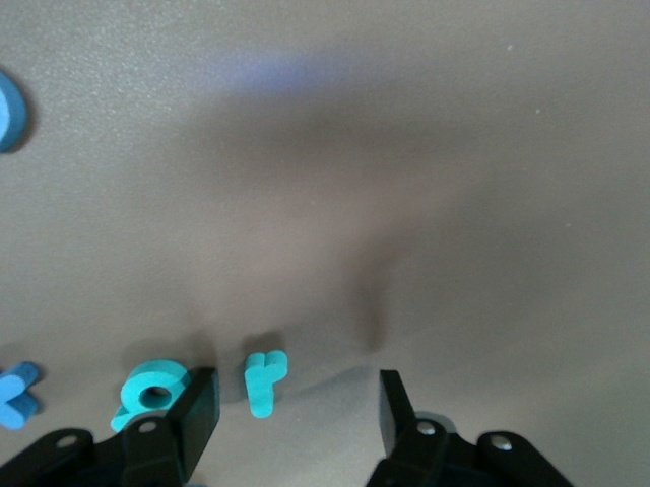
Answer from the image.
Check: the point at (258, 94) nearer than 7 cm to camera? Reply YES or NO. NO
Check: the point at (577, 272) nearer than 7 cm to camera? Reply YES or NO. NO
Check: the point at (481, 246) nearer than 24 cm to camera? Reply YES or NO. YES
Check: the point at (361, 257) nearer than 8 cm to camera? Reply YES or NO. NO
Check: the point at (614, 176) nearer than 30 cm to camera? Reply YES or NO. YES
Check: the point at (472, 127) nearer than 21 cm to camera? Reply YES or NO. YES
